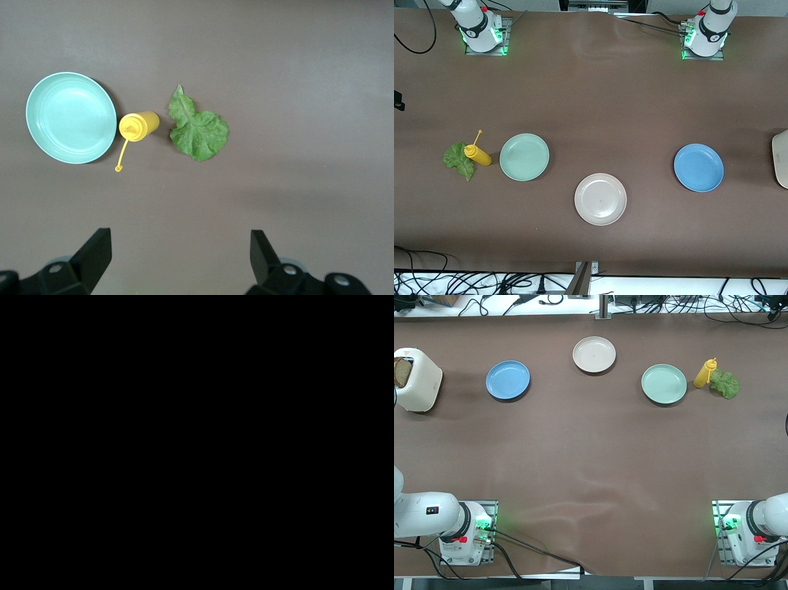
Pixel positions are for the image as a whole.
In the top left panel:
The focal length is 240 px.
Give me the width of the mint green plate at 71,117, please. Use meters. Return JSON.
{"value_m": 0.201}
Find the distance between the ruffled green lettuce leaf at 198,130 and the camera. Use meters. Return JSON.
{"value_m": 0.528}
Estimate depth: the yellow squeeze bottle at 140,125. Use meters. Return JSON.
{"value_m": 0.390}
